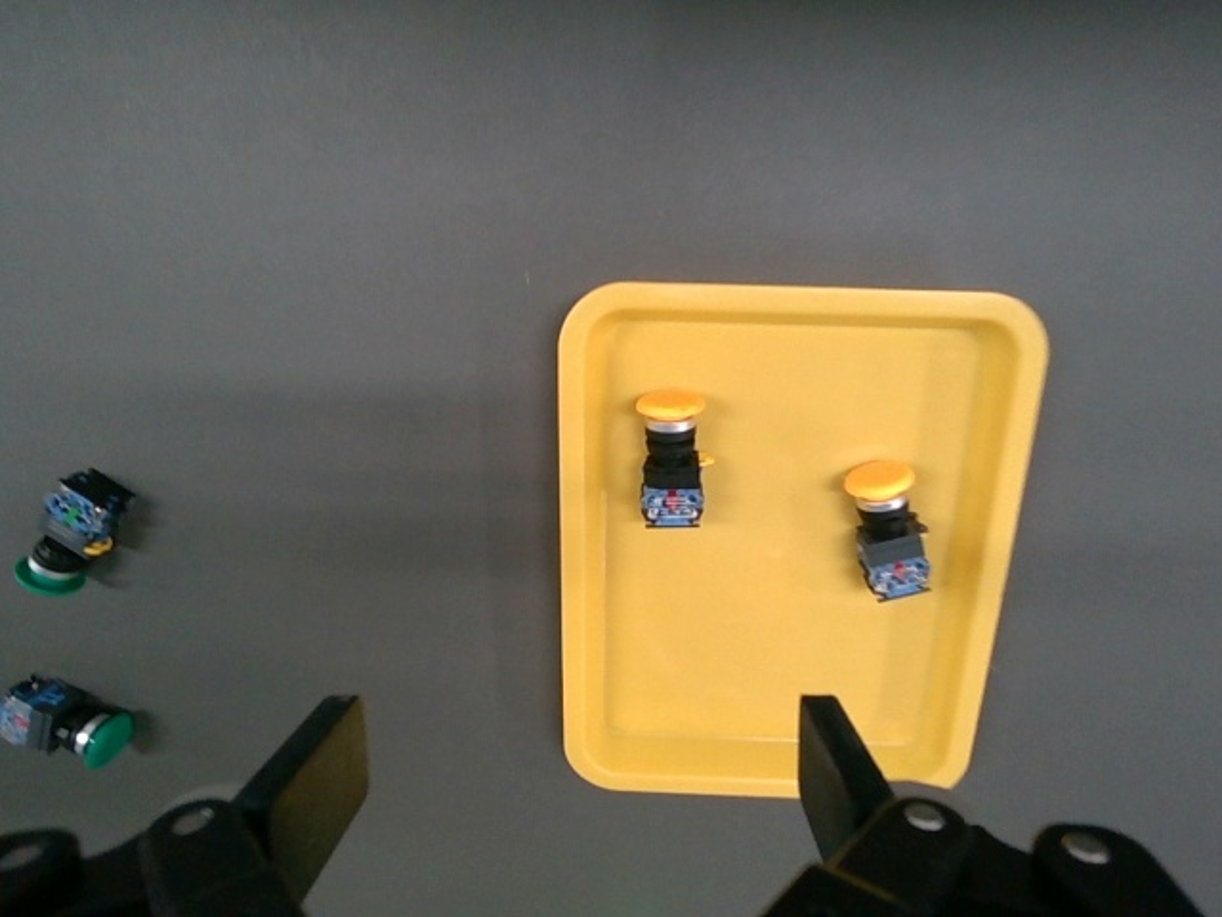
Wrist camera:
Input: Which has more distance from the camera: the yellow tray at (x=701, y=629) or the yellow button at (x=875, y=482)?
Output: the yellow tray
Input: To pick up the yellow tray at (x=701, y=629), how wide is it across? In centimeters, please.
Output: roughly 26.6 centimetres
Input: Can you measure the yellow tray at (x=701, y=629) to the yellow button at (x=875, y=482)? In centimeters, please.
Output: roughly 15.0 centimetres
